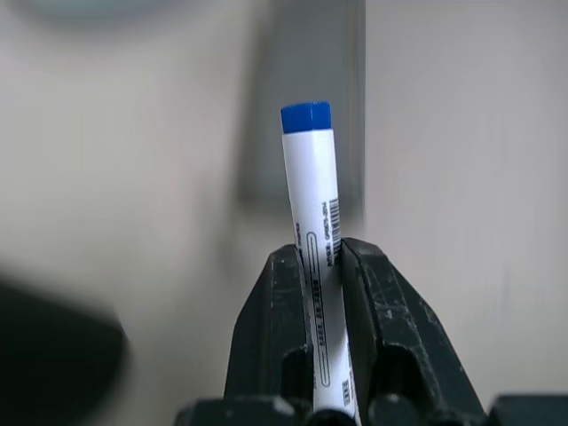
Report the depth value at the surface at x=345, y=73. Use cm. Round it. Somewhere near 20cm.
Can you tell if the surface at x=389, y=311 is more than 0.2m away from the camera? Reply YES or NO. NO
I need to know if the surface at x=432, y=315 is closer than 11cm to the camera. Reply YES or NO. YES
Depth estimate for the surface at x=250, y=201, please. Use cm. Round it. Somewhere near 18cm.
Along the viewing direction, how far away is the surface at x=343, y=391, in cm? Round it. That's 10cm.
